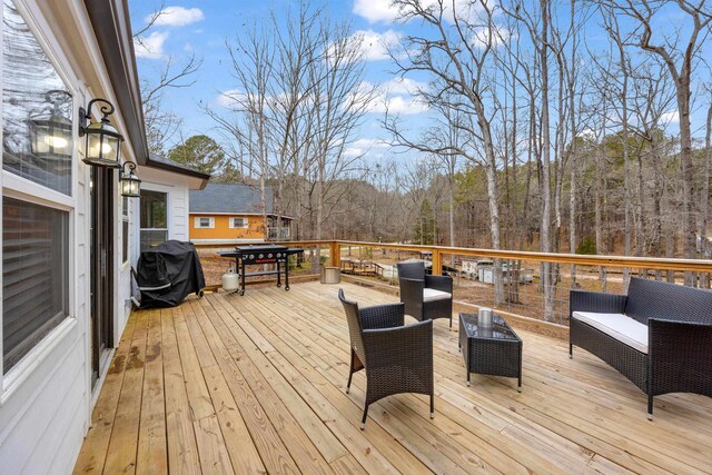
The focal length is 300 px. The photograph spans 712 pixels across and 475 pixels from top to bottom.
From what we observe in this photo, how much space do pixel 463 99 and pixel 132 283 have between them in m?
9.61

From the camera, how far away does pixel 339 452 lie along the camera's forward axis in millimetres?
1717

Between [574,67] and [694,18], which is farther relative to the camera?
[574,67]

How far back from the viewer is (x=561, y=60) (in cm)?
831

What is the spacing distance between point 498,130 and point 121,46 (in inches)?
475

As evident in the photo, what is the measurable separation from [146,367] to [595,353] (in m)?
3.94

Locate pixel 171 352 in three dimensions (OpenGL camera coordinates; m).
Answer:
(-1.89, -1.18, -3.11)

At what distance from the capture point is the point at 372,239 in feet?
74.9

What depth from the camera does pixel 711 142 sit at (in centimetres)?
820

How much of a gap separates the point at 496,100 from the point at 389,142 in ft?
14.8

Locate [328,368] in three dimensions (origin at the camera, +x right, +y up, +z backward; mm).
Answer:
(-246, -1186, -2729)

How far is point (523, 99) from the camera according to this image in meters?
10.2

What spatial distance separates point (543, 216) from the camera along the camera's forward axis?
8.20m

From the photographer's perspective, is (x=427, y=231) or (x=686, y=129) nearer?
(x=686, y=129)

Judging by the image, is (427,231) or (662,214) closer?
(662,214)

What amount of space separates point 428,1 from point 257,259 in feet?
25.5

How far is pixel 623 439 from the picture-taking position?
1.80 m

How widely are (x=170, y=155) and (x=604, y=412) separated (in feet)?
68.8

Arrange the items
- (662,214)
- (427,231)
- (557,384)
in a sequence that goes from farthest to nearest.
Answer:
1. (427,231)
2. (662,214)
3. (557,384)

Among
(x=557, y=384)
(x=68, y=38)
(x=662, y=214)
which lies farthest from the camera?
(x=662, y=214)

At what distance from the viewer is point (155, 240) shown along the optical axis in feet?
18.2

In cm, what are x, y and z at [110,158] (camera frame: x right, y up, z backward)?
(-161, 52, -198)

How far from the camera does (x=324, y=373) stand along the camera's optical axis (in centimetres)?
265
